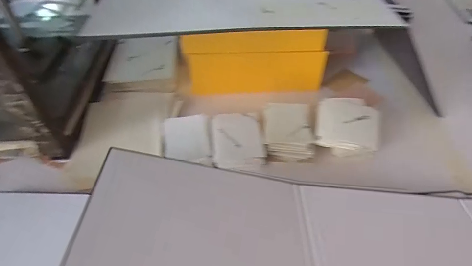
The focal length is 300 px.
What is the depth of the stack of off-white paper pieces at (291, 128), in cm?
59.2
